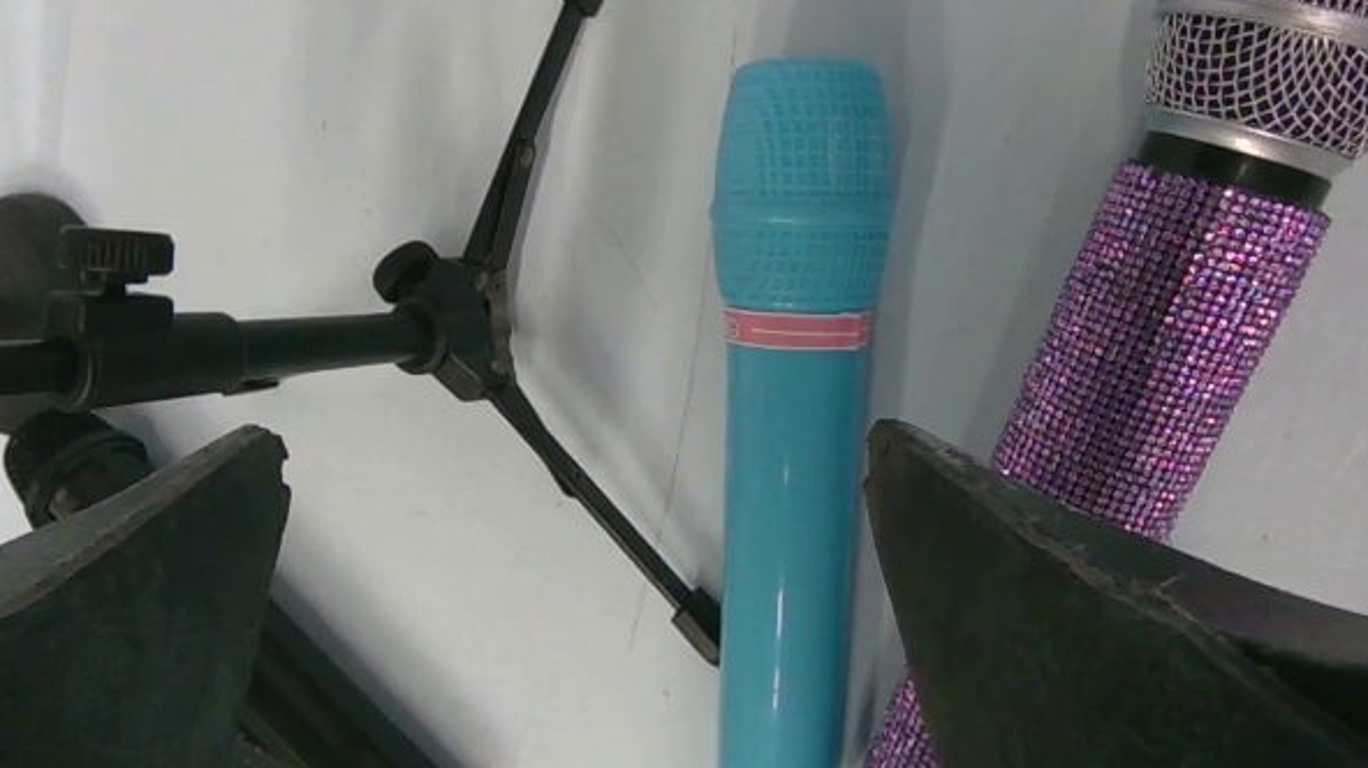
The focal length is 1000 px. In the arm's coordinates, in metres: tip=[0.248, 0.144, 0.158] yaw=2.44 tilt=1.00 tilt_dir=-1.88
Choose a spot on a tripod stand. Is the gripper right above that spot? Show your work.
Tripod stand: at (61, 341)
Spot straight below the gripper: (805, 398)
Error right in the picture ≈ -0.107 m
Error up in the picture ≈ 0.015 m
Picture right, in the arm's axes = (cos(yaw), sin(yaw)) = (cos(2.44), sin(2.44)) = (-0.764, 0.645)
Picture up, in the arm's axes = (-sin(yaw), cos(yaw)) = (-0.645, -0.764)
Move = error right · picture right + error up · picture up = -0.107 · (-0.764, 0.645) + 0.015 · (-0.645, -0.764) = (0.072, -0.080) m
Goal = tip + move = (0.248, 0.144) + (0.072, -0.080) = (0.320, 0.064) m
Length of the move = √(0.072² + (-0.080)²) = 0.108 m
Lined up (within 0.02 m)? 0.108 ≥ 0.02, so no
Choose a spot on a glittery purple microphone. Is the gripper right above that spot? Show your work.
Glittery purple microphone: at (1308, 12)
Spot straight below the gripper: (805, 398)
Error right in the picture ≈ 0.100 m
Error up in the picture ≈ 0.074 m
Picture right, in the arm's axes = (cos(yaw), sin(yaw)) = (cos(2.44), sin(2.44)) = (-0.764, 0.645)
Picture up, in the arm's axes = (-sin(yaw), cos(yaw)) = (-0.645, -0.764)
Move = error right · picture right + error up · picture up = 0.100 · (-0.764, 0.645) + 0.074 · (-0.645, -0.764) = (-0.124, 0.008) m
Goal = tip + move = (0.248, 0.144) + (-0.124, 0.008) = (0.124, 0.152) m
Length of the move = √((-0.124)² + 0.008²) = 0.124 m
Lined up (within 0.02 m)? 0.124 ≥ 0.02, so no
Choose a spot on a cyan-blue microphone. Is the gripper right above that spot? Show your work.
Cyan-blue microphone: at (804, 197)
Spot straight below the gripper: (805, 398)
Error right in the picture ≈ 0.003 m
Error up in the picture ≈ 0.047 m
Picture right, in the arm's axes = (cos(yaw), sin(yaw)) = (cos(2.44), sin(2.44)) = (-0.764, 0.645)
Picture up, in the arm's axes = (-sin(yaw), cos(yaw)) = (-0.645, -0.764)
Move = error right · picture right + error up · picture up = 0.003 · (-0.764, 0.645) + 0.047 · (-0.645, -0.764) = (-0.033, -0.034) m
Goal = tip + move = (0.248, 0.144) + (-0.033, -0.034) = (0.215, 0.110) m
Length of the move = √((-0.033)² + (-0.034)²) = 0.047 m
Lined up (within 0.02 m)? 0.047 ≥ 0.02, so no
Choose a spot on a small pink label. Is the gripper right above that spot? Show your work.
Small pink label: at (755, 329)
Spot straight below the gripper: (805, 398)
Error right in the picture ≈ -0.011 m
Error up in the picture ≈ 0.017 m
Picture right, in the arm's axes = (cos(yaw), sin(yaw)) = (cos(2.44), sin(2.44)) = (-0.764, 0.645)
Picture up, in the arm's axes = (-sin(yaw), cos(yaw)) = (-0.645, -0.764)
Move = error right · picture right + error up · picture up = -0.011 · (-0.764, 0.645) + 0.017 · (-0.645, -0.764) = (-0.003, -0.020) m
Goal = tip + move = (0.248, 0.144) + (-0.003, -0.020) = (0.245, 0.124) m
Length of the move = √((-0.003)² + (-0.020)²) = 0.02022 m
Lined up (within 0.02 m)? 0.02022 ≥ 0.02, so no
